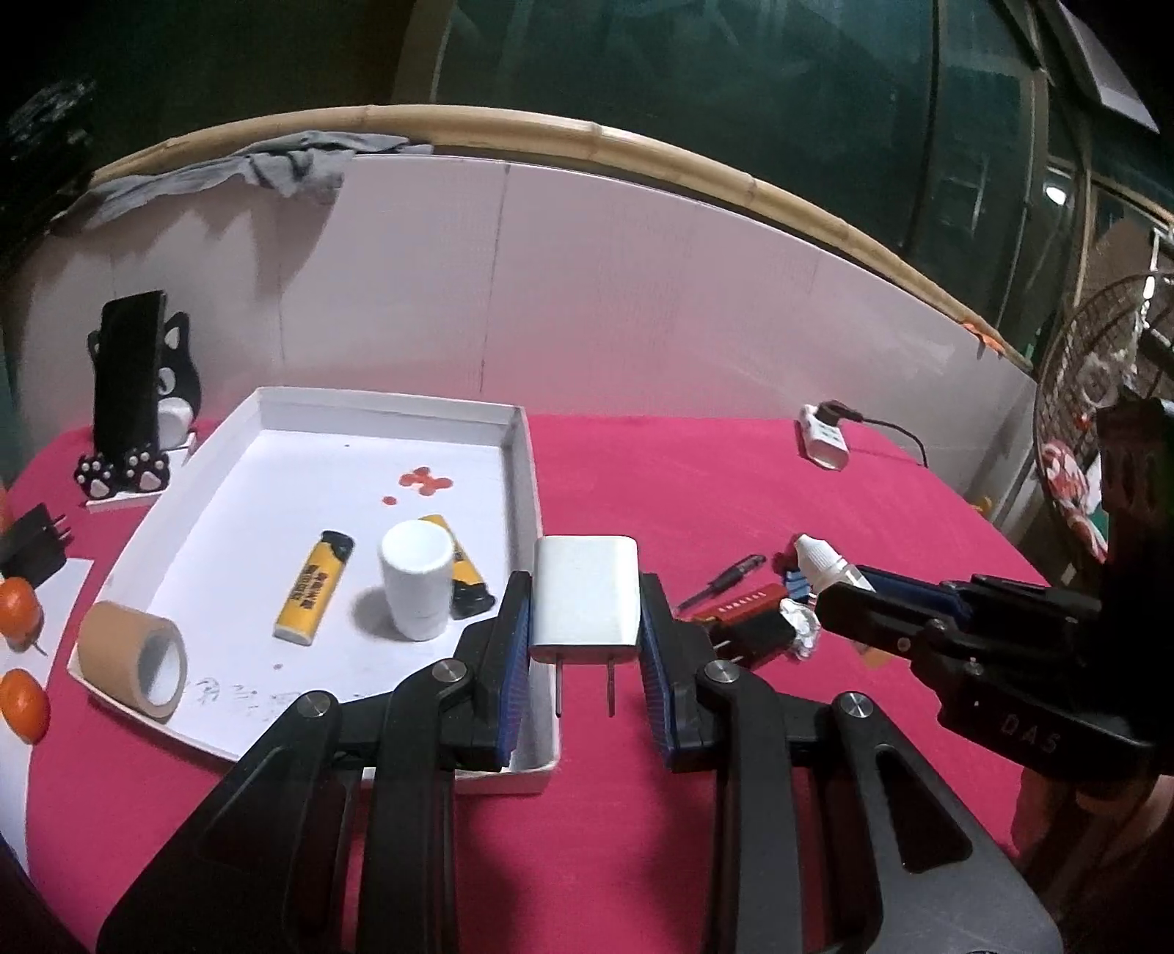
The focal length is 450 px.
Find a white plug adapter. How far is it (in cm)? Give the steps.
Position in the image: (585, 599)
Edge pixels: (531, 624), (639, 626)
Apparent size = √((639 − 531)² + (626 − 624)²) = 108 px
True size ≈ 2.4 cm
Distance = focal length × true size ÷ apparent size = 450 × 2.4 ÷ 108 = 10.0 cm
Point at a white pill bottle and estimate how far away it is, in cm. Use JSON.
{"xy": [415, 580], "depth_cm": 18.8}
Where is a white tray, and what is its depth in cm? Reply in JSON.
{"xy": [382, 408], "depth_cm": 35.8}
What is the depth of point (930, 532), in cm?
40.4
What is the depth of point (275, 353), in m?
0.33
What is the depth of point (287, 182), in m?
0.24
